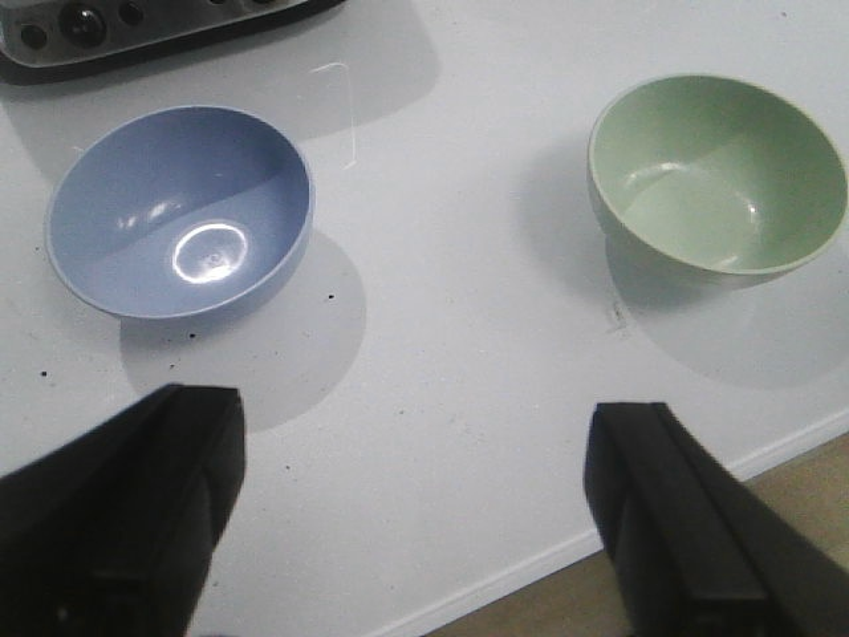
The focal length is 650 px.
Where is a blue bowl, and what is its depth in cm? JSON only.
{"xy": [181, 218], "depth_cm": 39.3}
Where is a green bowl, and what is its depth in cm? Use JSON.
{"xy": [718, 182], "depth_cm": 40.2}
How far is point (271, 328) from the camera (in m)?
0.365
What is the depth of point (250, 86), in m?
0.455
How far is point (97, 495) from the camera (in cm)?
7.9
